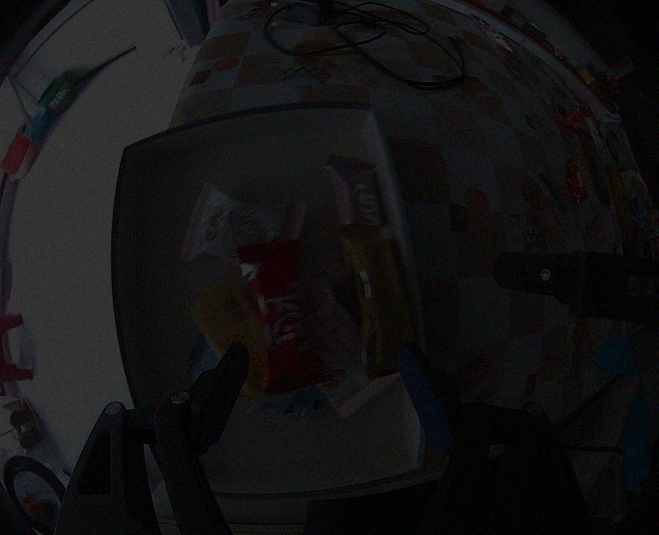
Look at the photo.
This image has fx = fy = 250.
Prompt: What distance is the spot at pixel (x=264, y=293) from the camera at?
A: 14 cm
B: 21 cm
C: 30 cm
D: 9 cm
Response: A

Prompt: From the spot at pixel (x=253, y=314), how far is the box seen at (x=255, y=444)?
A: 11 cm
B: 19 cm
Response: A

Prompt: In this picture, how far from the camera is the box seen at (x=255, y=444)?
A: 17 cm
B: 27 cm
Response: A

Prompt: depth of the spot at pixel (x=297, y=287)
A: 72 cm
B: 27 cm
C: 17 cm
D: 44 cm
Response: C

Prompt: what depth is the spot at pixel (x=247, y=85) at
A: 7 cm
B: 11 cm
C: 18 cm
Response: C

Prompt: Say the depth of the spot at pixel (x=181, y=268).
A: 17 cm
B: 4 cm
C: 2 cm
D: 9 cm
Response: A

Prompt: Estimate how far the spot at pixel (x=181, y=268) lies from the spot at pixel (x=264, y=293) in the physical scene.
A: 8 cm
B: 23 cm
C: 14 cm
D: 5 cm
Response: A

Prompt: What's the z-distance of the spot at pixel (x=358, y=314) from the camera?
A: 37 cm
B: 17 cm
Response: B

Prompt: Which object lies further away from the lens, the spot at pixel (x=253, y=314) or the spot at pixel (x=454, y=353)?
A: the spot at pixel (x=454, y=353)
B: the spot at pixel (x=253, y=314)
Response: A

